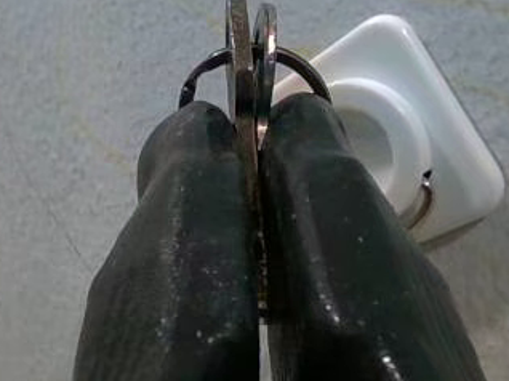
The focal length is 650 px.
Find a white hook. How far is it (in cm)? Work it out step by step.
Location: (397, 135)
Edge pixels: (348, 33), (470, 224)
Size in the image = sqrt((470 - 348)^2 + (224 - 33)^2) = 227 px
Actual size ≈ 4.0 cm
Distance from the camera = focal length * actual size / size in the image = 650 * 4.0 / 227 = 11.5 cm
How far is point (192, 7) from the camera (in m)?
0.146
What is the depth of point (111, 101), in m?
0.167
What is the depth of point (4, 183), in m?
0.204
